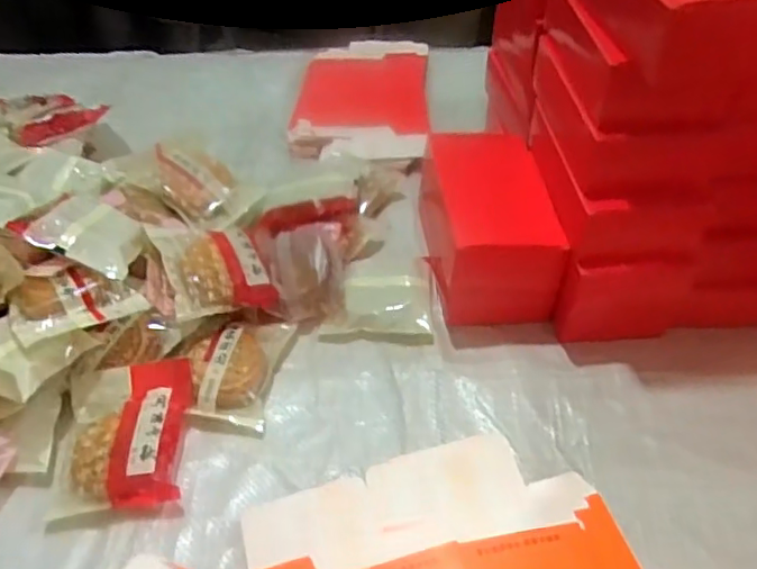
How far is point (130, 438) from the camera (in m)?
0.504
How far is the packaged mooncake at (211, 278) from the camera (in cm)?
59.3
